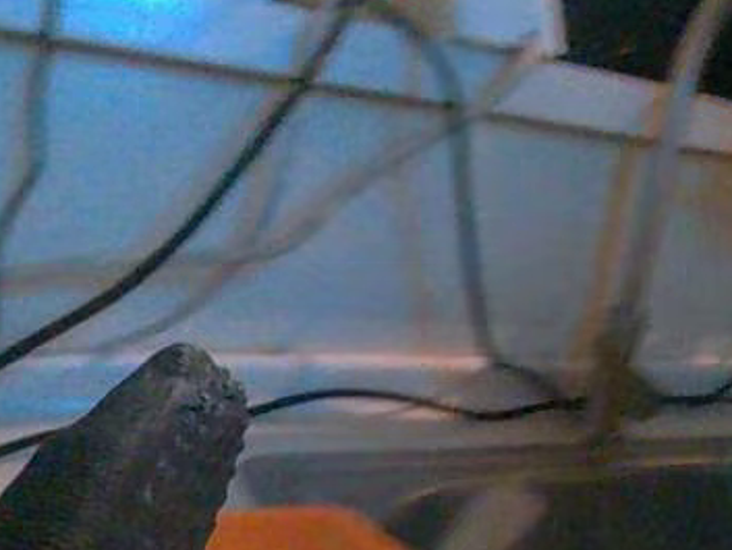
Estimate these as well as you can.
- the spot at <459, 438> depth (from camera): 50.7 centimetres
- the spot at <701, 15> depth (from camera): 48.0 centimetres
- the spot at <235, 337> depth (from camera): 48.7 centimetres
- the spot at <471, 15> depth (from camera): 45.7 centimetres
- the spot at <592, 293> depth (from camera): 56.5 centimetres
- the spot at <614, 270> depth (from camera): 56.6 centimetres
